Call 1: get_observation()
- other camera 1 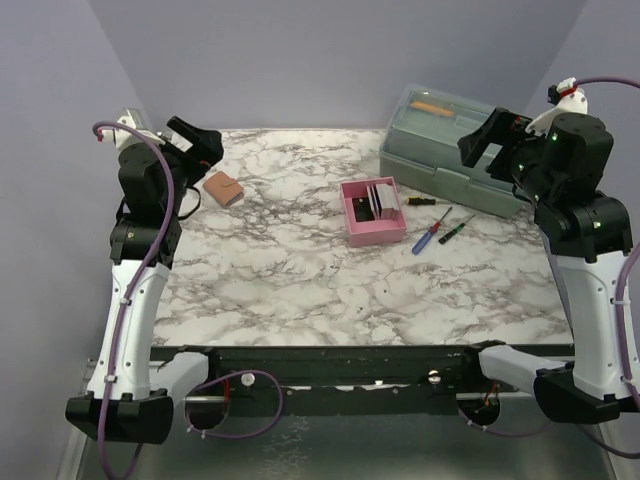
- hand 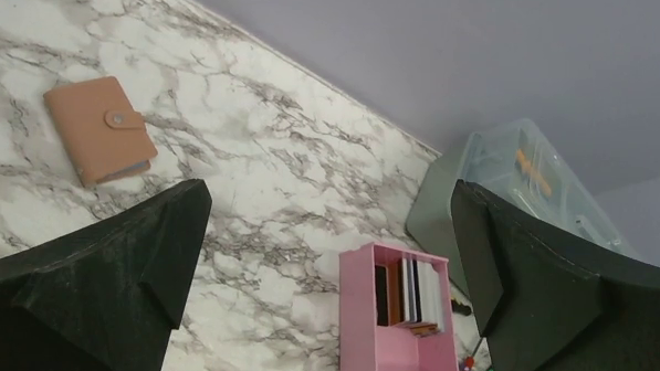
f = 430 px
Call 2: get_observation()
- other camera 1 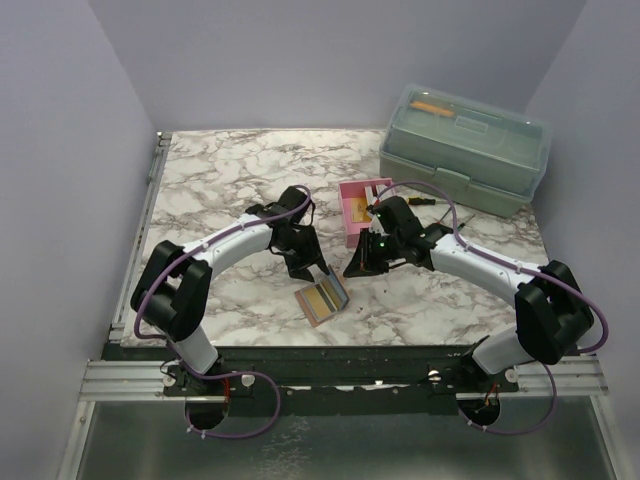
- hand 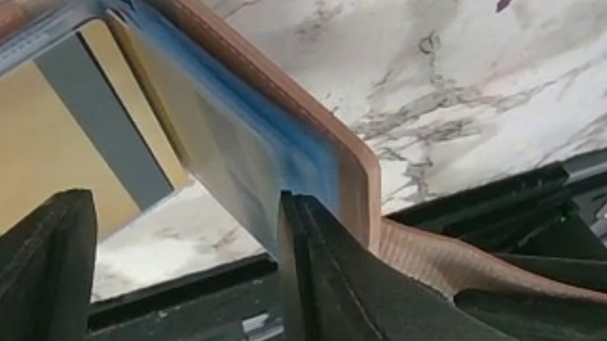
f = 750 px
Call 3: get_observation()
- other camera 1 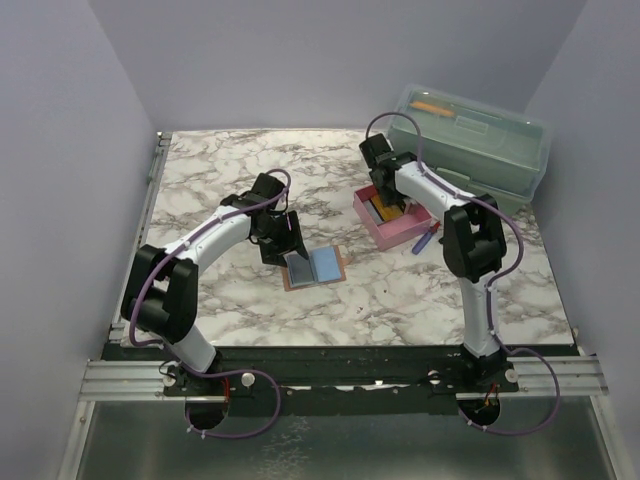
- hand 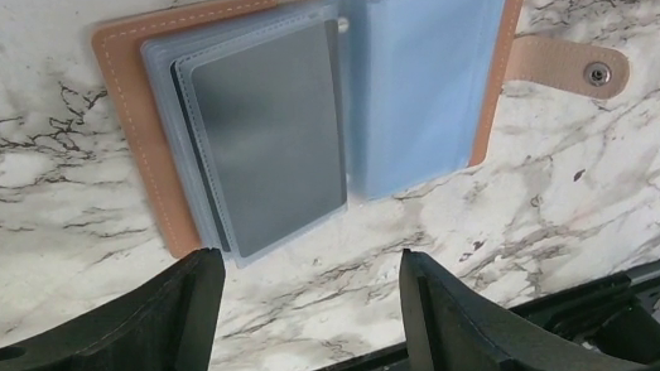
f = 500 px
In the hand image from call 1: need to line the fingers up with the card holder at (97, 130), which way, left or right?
left
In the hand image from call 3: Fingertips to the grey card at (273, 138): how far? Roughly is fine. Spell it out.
two inches
